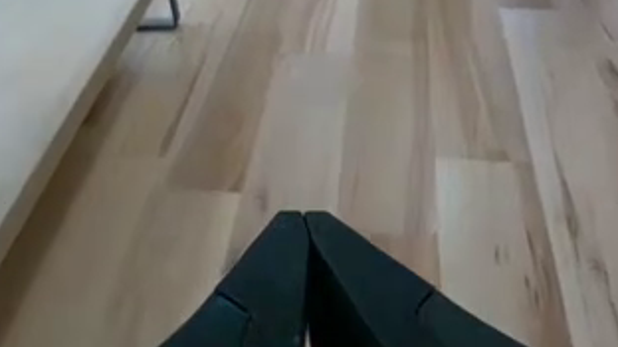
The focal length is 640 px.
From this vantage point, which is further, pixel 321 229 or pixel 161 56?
pixel 161 56

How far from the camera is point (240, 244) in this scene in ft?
0.901

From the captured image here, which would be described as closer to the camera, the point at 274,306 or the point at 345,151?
the point at 274,306

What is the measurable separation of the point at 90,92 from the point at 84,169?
4.1cm

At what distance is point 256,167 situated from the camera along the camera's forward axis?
1.019 ft

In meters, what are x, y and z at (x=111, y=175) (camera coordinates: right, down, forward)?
(-0.097, 0.001, 0.309)

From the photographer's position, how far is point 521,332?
0.794 ft

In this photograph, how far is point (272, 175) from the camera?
0.305 metres

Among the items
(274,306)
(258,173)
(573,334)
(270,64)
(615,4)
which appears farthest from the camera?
(615,4)

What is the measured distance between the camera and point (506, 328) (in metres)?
0.244

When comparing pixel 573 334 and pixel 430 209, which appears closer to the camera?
pixel 573 334

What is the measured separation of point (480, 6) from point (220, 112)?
18.4 cm

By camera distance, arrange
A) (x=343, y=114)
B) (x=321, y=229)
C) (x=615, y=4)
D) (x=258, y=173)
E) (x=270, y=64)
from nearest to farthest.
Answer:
(x=321, y=229) < (x=258, y=173) < (x=343, y=114) < (x=270, y=64) < (x=615, y=4)

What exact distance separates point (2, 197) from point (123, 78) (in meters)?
0.147

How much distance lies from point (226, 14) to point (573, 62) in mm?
213

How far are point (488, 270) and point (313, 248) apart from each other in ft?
0.613

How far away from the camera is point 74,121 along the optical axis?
283mm

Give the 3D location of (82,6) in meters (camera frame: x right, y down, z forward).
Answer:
(-0.128, -0.094, 0.346)

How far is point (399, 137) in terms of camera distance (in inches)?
12.71

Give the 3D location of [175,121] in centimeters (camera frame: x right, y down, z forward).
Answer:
(-7.2, -2.8, 33.8)

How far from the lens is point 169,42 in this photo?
399 mm

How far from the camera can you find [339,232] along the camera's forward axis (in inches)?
3.81

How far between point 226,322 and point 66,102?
242mm
